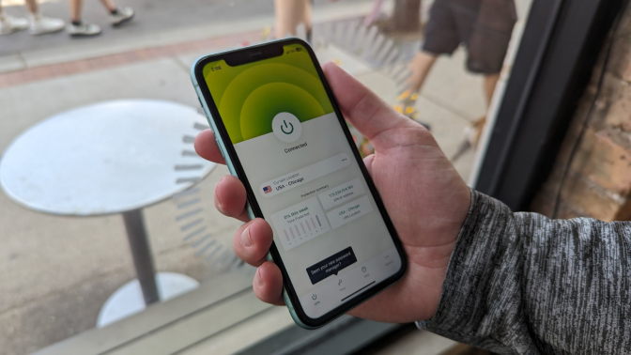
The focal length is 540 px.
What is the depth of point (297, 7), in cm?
34.9
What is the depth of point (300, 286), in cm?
26.9
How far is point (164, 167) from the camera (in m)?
0.357
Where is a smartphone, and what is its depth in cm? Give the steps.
Location: (300, 177)
Opposite edges: (241, 50), (360, 303)
Apparent span = sqrt((360 - 241)**2 + (303 - 50)**2) = 280 px
True span ~ 14.6 cm
Distance = focal length * true span / apparent span = 540 * 14.6 / 280 = 28.2 cm
